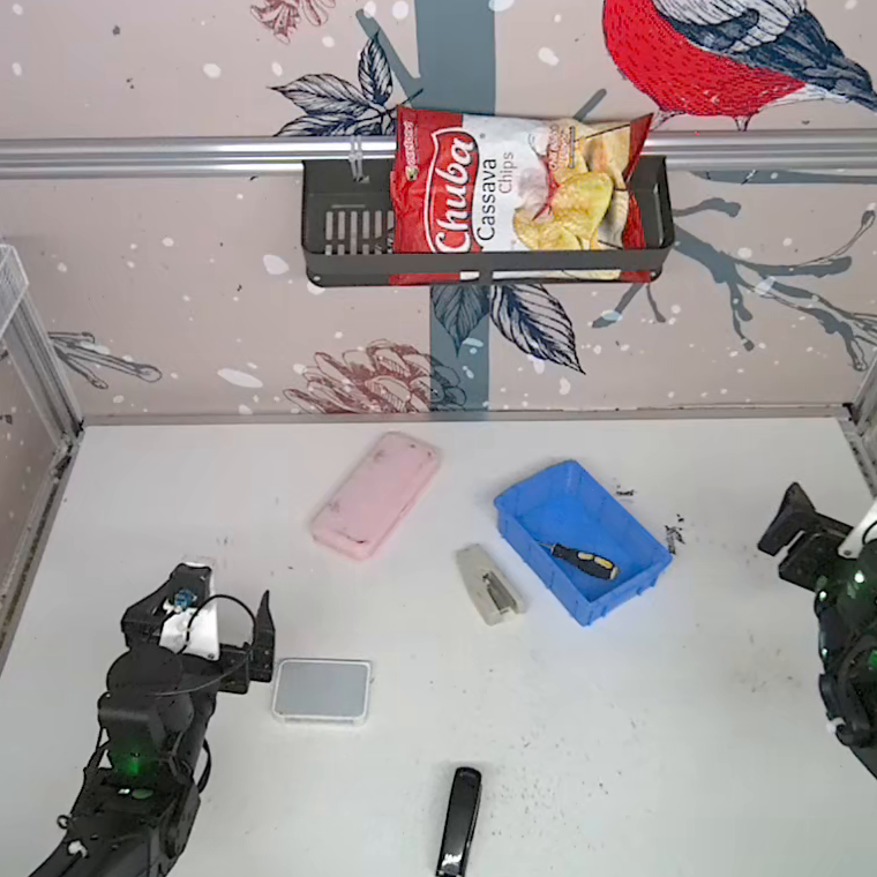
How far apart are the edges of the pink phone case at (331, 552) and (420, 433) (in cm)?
22.4
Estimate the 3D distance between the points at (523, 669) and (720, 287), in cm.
57.7
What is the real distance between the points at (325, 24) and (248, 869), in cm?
86.9
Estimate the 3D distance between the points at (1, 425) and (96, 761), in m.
0.631
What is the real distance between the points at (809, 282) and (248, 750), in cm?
91.4
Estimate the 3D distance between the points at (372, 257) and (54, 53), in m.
0.398
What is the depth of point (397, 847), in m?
0.846
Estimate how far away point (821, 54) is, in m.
0.897
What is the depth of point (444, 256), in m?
0.899
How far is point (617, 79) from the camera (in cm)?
91.7
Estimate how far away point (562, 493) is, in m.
1.124
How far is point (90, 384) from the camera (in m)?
1.228
